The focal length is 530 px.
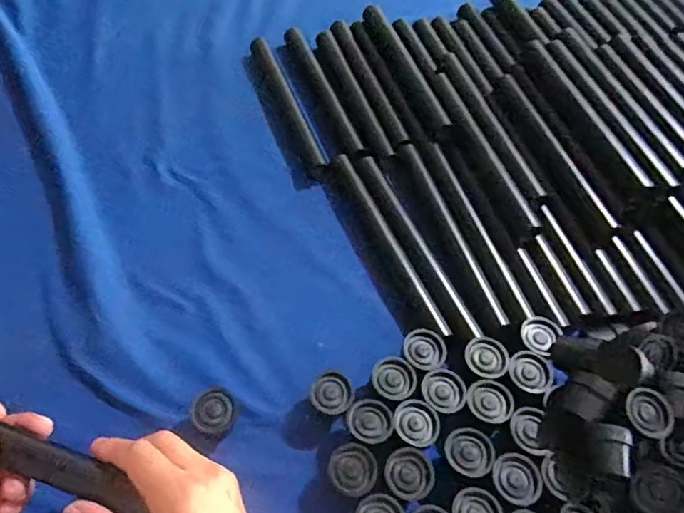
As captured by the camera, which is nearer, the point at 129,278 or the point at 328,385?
the point at 328,385

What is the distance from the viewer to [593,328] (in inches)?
18.78

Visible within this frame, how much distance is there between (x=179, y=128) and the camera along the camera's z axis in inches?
23.14

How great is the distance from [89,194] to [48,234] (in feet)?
0.181

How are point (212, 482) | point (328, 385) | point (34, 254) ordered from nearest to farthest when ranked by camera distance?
point (212, 482), point (328, 385), point (34, 254)

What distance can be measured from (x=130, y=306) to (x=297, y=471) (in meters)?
0.206

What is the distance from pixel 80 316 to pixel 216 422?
0.167 meters

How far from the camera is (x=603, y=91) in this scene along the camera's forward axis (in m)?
0.598

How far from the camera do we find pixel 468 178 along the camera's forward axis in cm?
55.3

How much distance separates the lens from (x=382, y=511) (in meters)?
0.376

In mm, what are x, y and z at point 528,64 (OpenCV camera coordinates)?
(213, -221, 628)

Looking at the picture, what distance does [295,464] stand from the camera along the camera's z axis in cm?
41.1

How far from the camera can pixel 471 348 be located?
17.84 inches

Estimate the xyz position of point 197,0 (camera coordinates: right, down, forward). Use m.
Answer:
(-0.198, -0.351, 0.706)

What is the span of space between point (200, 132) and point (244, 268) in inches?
7.47

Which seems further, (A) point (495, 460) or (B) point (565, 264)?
(B) point (565, 264)

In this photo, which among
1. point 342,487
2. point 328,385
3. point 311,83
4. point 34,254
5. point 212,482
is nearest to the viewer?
point 212,482

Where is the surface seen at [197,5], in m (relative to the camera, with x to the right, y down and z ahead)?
(-0.197, -0.342, 0.702)

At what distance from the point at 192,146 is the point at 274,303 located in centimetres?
21.6

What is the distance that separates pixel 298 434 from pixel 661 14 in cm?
67.5

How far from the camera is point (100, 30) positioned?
0.653 m

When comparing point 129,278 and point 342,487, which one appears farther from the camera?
point 129,278

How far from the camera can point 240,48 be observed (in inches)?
26.33
